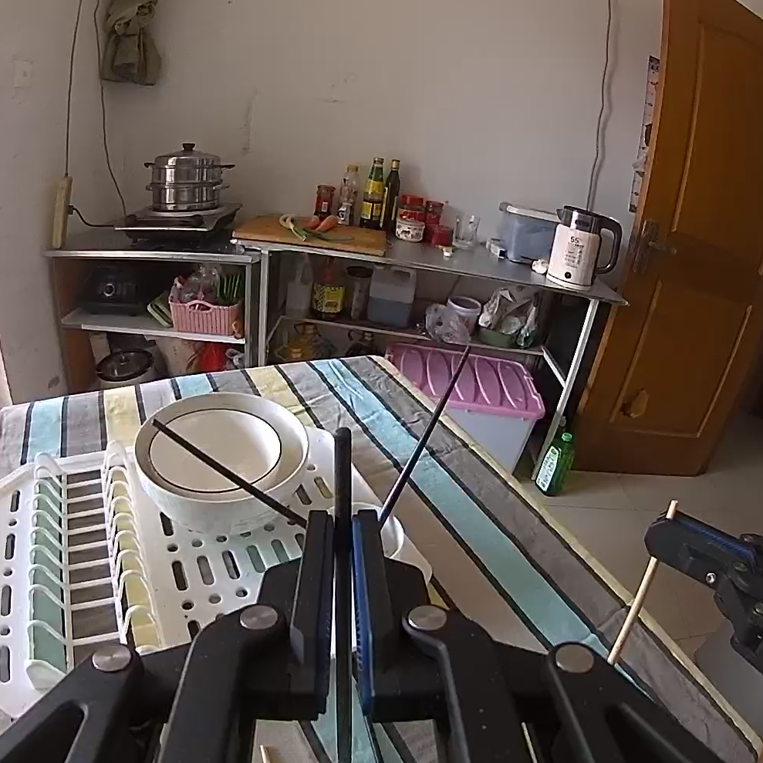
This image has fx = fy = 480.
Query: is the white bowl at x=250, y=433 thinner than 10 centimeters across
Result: no
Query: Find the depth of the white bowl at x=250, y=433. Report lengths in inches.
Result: 17.3 inches
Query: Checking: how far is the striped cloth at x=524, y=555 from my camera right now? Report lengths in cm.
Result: 42.7 centimeters
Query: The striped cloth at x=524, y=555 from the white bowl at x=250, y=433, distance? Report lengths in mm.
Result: 293 millimeters
